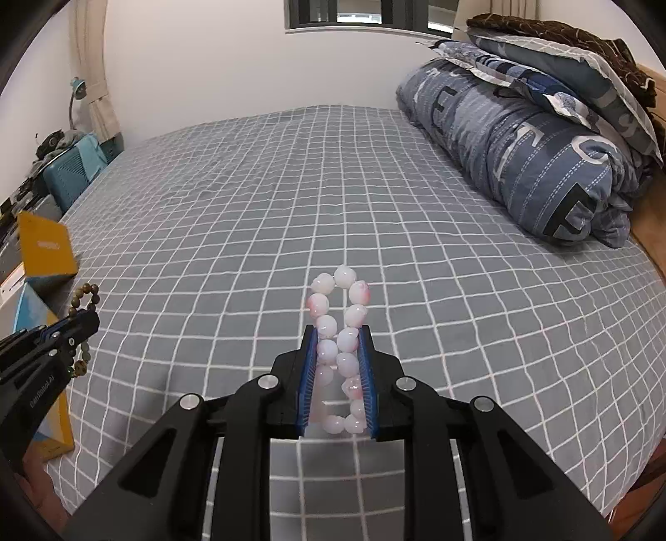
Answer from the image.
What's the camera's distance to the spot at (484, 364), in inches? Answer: 9.0 inches
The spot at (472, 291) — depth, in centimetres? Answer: 29.5 centimetres
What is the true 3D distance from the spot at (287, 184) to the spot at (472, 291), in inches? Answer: 17.6 inches
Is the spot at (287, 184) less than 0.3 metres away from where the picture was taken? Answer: nope
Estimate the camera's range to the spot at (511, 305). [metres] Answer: 0.271 metres
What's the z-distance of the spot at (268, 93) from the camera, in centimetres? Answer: 86.0 centimetres
